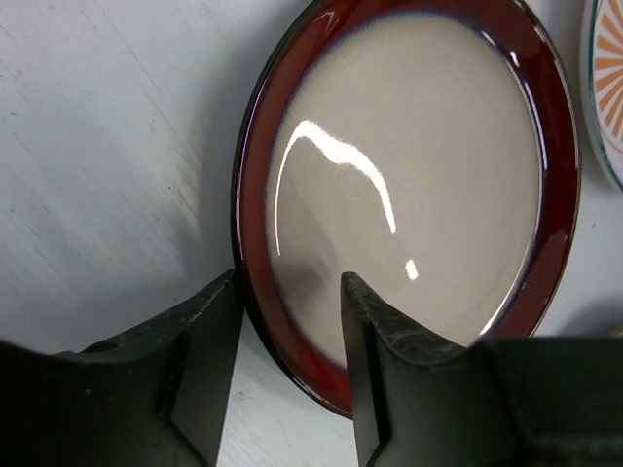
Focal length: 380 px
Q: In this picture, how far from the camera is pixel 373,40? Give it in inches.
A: It's roughly 6.3 in from the lens.
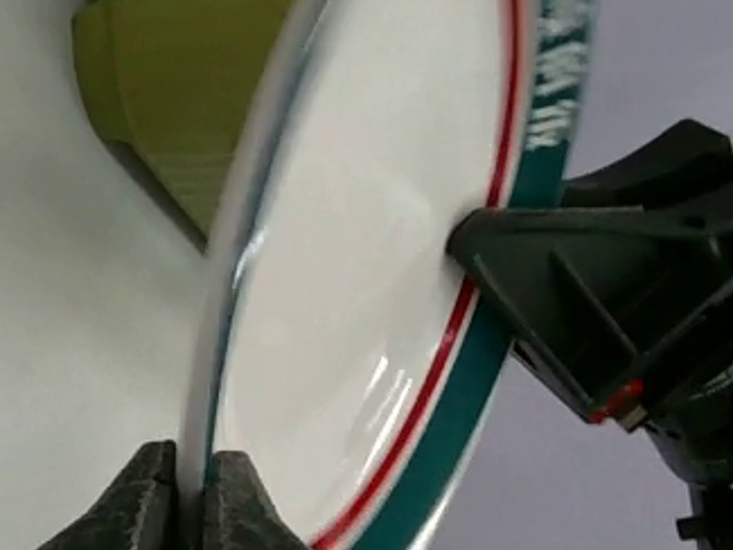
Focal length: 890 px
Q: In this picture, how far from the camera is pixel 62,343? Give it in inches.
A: It's roughly 16.8 in from the lens.
